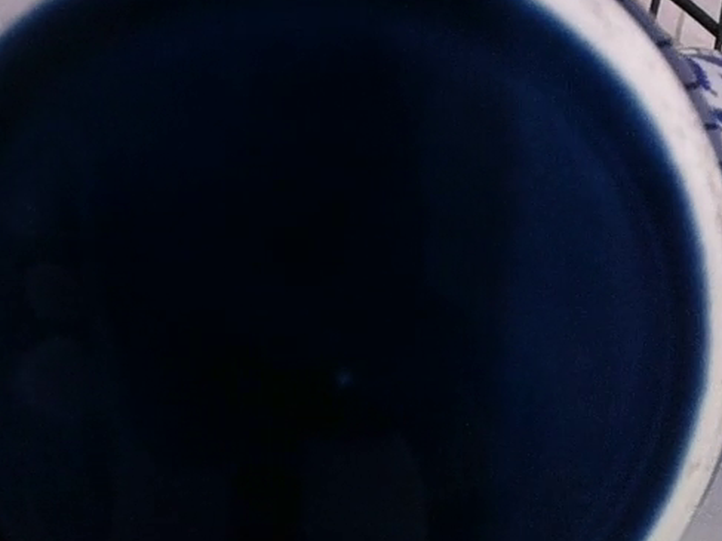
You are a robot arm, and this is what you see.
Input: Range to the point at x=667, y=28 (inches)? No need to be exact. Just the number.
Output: 6
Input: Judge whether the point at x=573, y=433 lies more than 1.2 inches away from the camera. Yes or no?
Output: yes
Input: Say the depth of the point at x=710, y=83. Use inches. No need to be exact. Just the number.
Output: 3
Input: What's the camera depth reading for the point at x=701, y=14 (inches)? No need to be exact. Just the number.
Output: 6
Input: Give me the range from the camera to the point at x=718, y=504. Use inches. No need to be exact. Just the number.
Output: 5
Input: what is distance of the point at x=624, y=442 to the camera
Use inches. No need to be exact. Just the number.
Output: 2
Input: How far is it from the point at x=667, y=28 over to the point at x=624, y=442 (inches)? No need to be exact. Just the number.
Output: 6
